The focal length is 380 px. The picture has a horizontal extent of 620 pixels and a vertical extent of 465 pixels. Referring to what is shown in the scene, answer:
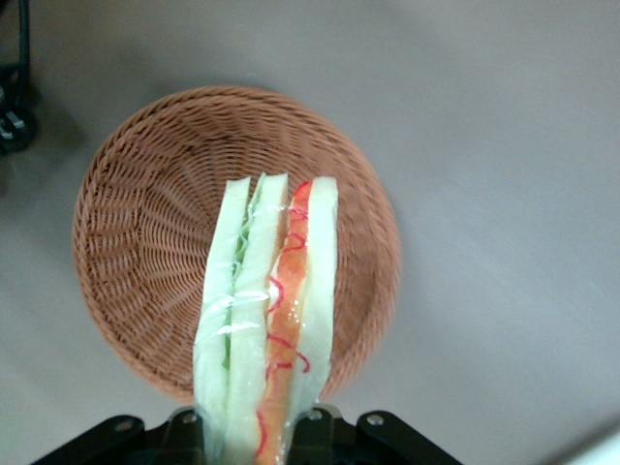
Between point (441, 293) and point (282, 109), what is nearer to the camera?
point (282, 109)

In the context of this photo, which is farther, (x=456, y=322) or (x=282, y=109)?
(x=456, y=322)

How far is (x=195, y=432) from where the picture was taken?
0.346 feet

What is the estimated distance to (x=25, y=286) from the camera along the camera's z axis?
1.326 ft

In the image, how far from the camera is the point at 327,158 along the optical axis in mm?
307

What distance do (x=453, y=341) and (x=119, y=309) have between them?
1.022ft

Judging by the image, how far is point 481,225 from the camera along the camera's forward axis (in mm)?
328

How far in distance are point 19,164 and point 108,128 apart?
0.106 meters

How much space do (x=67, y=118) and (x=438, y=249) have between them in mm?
374

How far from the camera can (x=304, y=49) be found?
1.065 ft

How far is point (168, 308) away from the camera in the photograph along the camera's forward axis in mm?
366

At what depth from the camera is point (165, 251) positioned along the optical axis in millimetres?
357

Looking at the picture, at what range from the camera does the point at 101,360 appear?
1.337 feet

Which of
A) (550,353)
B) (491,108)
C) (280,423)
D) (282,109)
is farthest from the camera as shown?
(550,353)

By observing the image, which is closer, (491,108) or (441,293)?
(491,108)

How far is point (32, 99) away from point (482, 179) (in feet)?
1.409

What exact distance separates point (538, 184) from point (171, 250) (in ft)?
1.090

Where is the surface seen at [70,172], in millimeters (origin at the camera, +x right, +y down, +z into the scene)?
(-242, -64, 372)

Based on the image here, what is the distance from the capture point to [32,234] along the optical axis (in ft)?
1.285

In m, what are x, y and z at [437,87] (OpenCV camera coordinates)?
(0.105, -0.126, 0.315)

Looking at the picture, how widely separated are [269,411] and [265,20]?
0.324 m

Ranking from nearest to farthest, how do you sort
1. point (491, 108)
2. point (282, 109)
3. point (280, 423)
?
point (280, 423) → point (282, 109) → point (491, 108)

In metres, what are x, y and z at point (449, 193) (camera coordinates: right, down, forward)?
(0.119, -0.039, 0.328)
